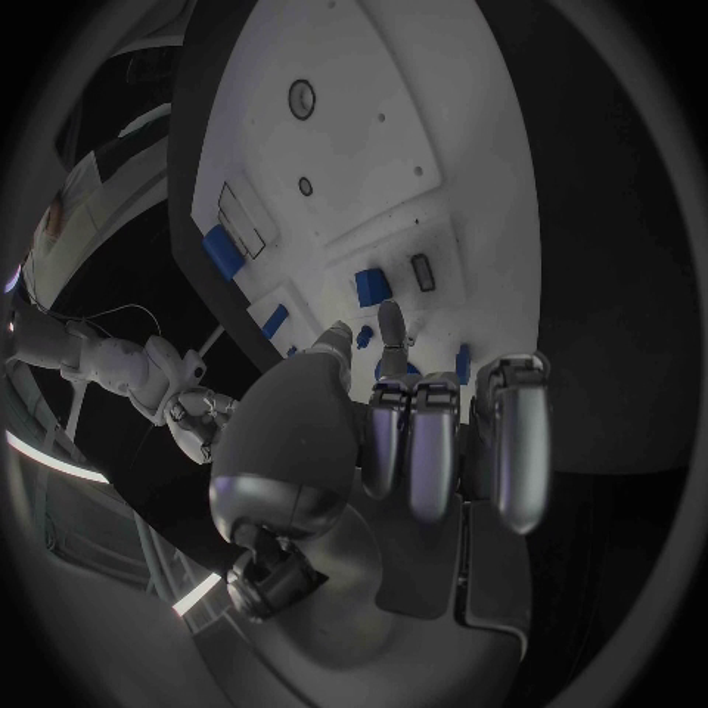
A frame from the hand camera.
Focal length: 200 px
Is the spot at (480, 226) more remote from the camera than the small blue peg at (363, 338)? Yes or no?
no
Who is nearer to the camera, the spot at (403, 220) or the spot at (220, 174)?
spot at (403, 220)
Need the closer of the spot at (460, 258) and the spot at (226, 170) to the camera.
spot at (460, 258)
